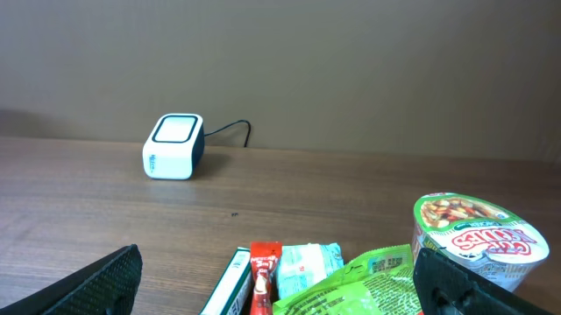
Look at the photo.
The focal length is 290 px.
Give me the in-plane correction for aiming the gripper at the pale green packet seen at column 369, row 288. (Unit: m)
0.075 m to the right, 0.123 m down

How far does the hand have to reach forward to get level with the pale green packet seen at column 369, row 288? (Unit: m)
about 0.095 m

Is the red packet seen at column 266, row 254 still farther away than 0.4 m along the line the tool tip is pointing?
no

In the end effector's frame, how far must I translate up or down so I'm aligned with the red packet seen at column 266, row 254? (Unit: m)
0.144 m down

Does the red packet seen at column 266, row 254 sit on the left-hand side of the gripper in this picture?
yes

